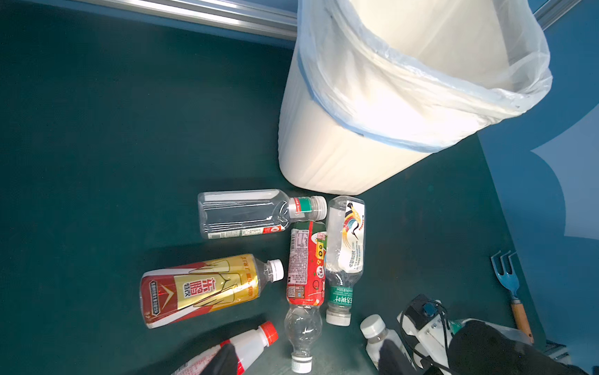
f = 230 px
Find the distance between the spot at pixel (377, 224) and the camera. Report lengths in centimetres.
47.8 cm
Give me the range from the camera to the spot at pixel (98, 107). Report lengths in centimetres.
39.0 cm
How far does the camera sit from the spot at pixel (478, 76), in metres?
0.294 m
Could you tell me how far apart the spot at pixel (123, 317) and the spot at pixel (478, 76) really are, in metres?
0.543 m
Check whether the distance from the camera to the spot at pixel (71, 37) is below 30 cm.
No
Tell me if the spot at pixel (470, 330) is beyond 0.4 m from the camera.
No
